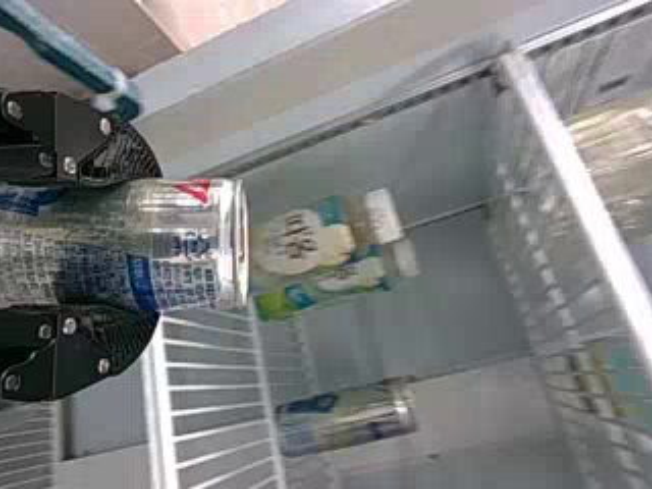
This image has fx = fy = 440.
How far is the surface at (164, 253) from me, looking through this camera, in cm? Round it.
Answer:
15cm
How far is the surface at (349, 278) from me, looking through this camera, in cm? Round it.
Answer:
45cm
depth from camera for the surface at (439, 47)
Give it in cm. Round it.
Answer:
29cm
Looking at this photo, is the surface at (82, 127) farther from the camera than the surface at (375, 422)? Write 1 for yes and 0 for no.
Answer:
0
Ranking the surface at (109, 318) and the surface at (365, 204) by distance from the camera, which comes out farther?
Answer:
The surface at (365, 204)
